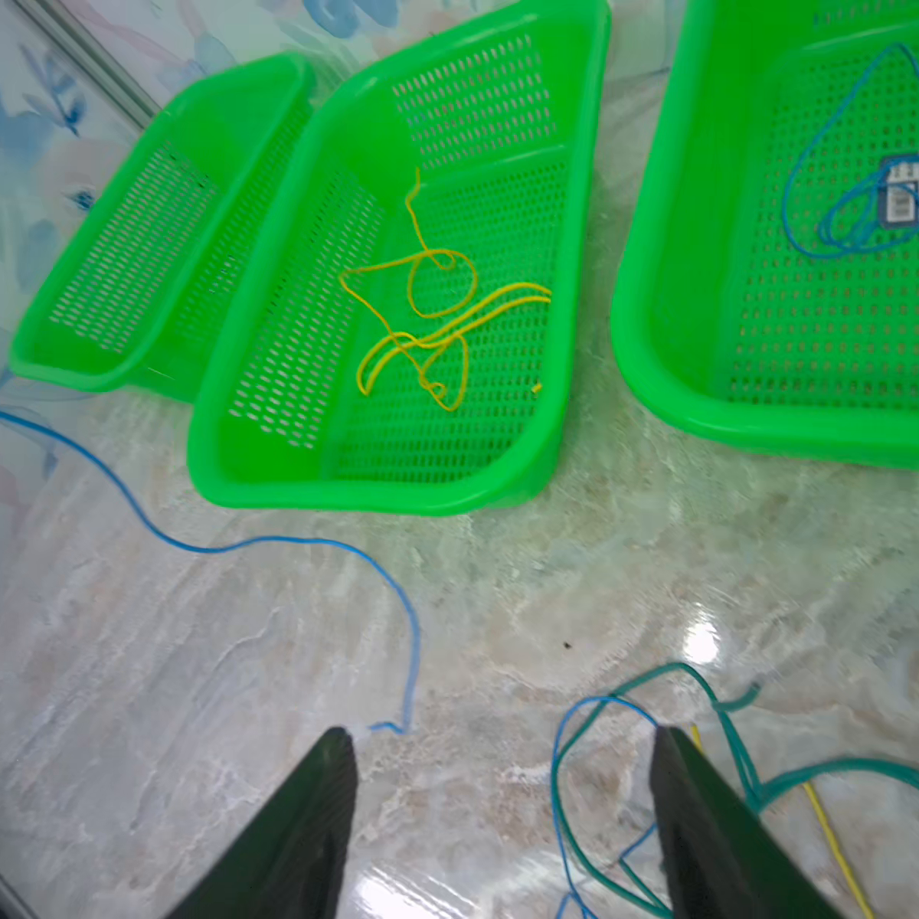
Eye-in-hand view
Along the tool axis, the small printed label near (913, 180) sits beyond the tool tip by 304 millimeters.
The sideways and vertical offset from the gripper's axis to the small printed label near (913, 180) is 252 millimeters right and 90 millimeters up.
